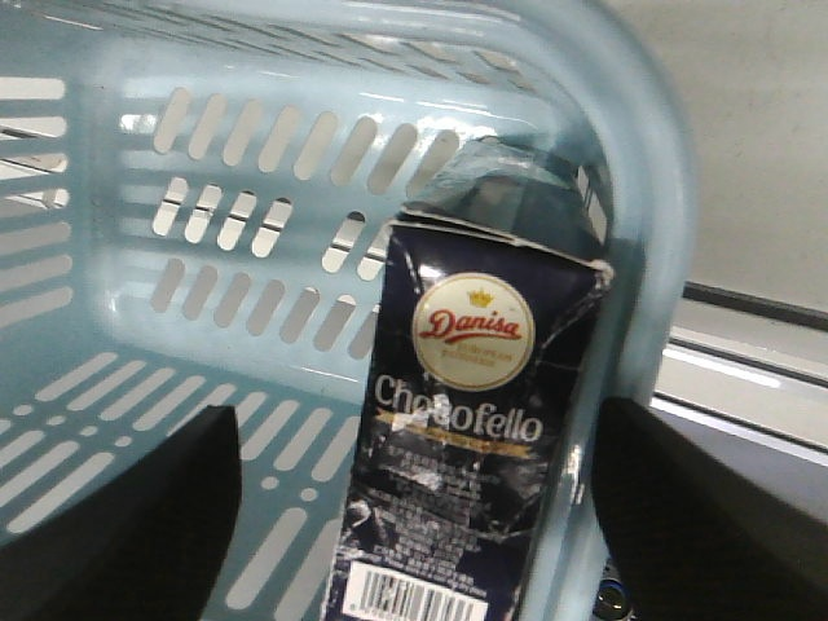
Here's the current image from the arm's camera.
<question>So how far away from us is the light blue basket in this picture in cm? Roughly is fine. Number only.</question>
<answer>30</answer>
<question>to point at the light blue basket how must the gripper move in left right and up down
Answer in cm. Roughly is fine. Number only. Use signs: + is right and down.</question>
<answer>[-10, -3]</answer>
